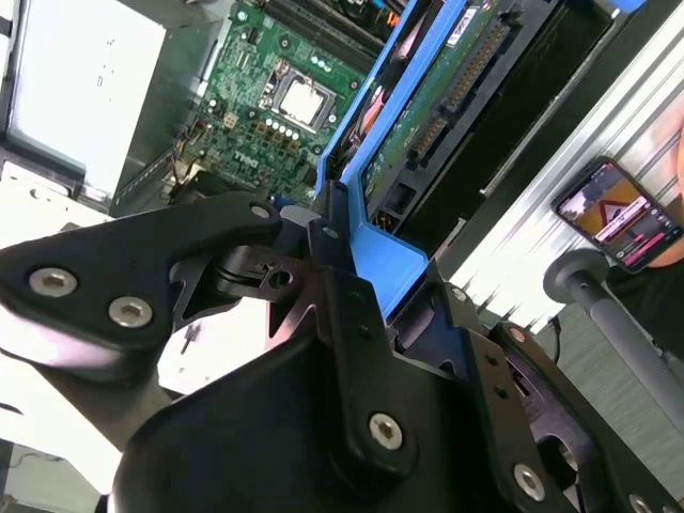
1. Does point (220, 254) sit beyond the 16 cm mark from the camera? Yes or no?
No.
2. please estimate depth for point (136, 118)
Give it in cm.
It's roughly 28.8 cm from the lens.
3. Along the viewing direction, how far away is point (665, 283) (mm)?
The depth is 612 mm.
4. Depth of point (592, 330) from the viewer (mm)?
Looks like 1673 mm.
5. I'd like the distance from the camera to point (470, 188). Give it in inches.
Around 5.2 in.
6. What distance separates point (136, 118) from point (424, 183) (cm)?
Looks like 23.9 cm.
